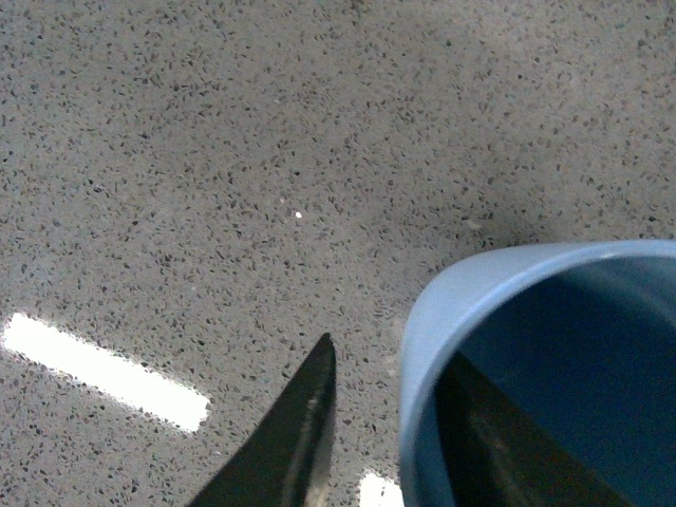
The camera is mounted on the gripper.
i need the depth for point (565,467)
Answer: ~61 millimetres
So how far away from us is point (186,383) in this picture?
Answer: ~183 millimetres
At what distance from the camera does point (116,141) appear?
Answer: ~181 millimetres
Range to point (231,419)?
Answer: ~182 millimetres
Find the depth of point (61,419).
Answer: ~187 millimetres
